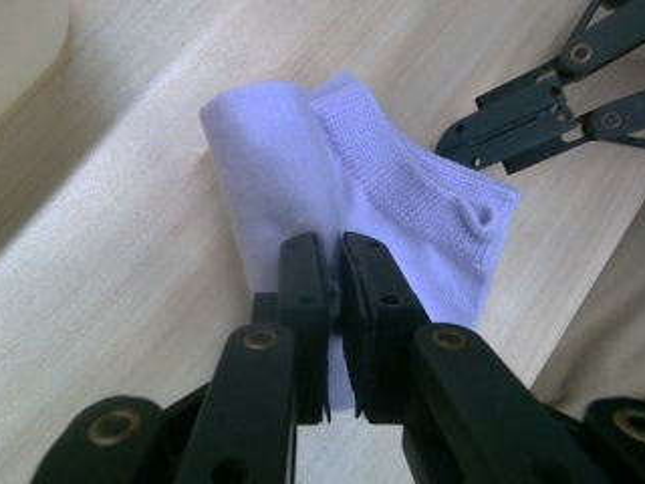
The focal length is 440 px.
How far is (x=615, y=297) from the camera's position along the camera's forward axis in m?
0.30

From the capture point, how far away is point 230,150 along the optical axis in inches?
3.72

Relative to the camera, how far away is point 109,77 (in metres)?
0.13

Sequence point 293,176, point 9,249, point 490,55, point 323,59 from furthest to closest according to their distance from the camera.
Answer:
1. point 490,55
2. point 323,59
3. point 9,249
4. point 293,176

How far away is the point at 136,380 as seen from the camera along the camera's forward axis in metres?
0.13

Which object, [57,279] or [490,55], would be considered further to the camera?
[490,55]

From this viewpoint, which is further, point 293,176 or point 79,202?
point 79,202

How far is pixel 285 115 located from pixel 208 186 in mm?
57

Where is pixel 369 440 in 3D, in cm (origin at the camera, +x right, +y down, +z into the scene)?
(1.7, 7.5, 16.6)

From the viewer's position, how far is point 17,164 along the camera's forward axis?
0.12 metres

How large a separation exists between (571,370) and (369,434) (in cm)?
20.9

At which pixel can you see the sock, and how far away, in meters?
(404, 198), 0.127 meters

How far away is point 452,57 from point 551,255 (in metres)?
0.09

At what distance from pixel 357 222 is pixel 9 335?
10.6 cm

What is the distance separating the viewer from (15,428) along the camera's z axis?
0.391ft

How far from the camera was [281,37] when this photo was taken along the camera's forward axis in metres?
0.15

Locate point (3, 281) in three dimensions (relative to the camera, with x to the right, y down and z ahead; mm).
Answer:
(-92, 11, 118)

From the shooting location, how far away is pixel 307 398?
0.08 metres
